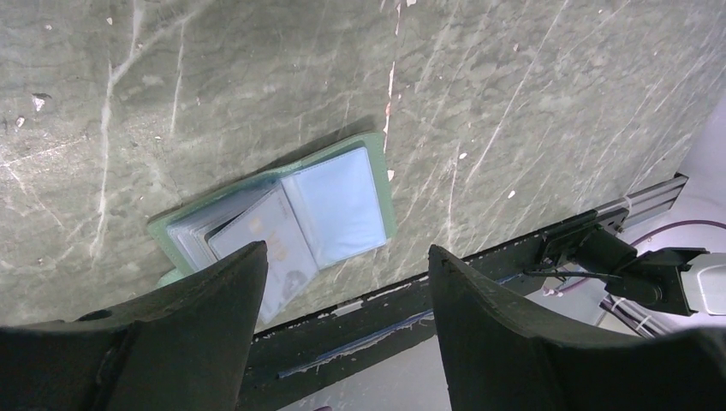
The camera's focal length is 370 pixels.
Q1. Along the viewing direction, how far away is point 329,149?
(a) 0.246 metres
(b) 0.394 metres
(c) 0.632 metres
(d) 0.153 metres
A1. a

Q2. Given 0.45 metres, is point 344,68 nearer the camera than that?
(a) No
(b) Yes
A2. b

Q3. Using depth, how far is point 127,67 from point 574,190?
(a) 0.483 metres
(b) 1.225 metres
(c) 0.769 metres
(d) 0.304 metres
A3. a

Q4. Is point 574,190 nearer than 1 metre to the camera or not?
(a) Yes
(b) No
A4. a

